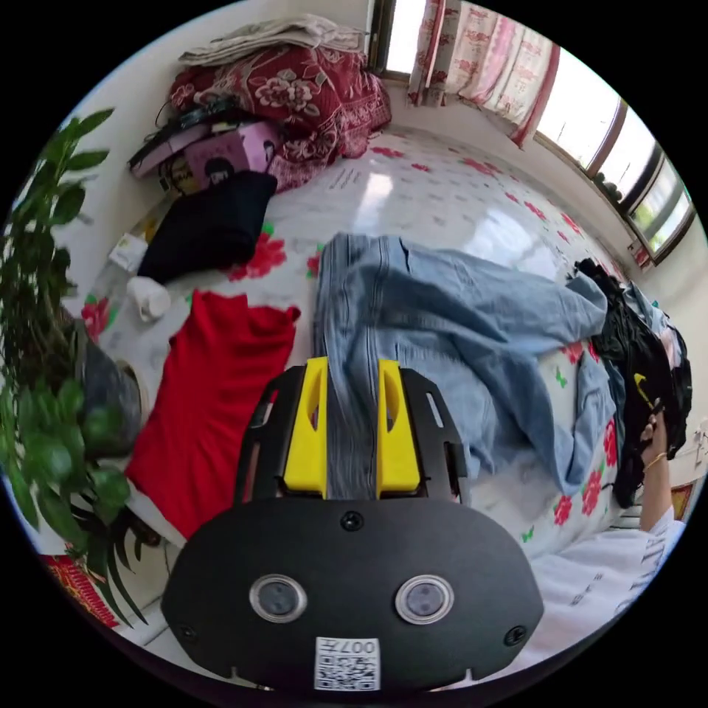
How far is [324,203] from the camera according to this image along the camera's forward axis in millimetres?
382

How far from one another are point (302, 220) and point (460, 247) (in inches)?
13.09

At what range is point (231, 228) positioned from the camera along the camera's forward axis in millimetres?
242

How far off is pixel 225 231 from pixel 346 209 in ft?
0.840

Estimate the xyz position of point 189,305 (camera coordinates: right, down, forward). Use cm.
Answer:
(-28.0, -8.9, 27.5)

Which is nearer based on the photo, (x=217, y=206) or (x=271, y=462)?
(x=271, y=462)

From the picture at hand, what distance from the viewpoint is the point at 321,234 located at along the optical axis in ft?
1.123

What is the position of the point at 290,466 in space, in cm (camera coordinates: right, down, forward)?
(-2.3, 3.7, 6.4)

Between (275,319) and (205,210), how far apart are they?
0.959 ft

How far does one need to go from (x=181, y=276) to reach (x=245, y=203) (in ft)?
0.602

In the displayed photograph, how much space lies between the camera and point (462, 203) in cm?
44.9

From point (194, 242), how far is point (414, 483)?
0.411 m

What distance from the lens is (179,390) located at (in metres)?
0.213

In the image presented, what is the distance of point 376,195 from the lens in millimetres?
411

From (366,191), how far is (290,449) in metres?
0.567

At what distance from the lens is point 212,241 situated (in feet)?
0.814

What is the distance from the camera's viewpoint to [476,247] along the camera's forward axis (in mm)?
379

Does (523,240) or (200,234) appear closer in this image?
(200,234)

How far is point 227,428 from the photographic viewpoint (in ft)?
0.682

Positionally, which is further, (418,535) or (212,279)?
(212,279)

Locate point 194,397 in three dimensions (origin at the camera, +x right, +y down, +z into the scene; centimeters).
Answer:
(-20.4, 4.9, 21.3)

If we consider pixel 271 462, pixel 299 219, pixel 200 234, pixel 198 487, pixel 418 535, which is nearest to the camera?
pixel 418 535

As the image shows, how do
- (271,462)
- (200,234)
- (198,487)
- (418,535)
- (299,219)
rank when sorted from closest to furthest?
(418,535), (271,462), (198,487), (200,234), (299,219)
